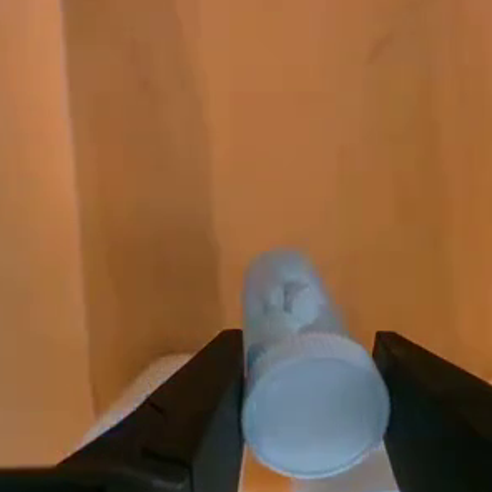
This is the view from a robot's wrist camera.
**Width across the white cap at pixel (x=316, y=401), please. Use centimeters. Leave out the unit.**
2.4

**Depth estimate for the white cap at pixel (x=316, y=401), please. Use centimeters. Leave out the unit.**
9.0

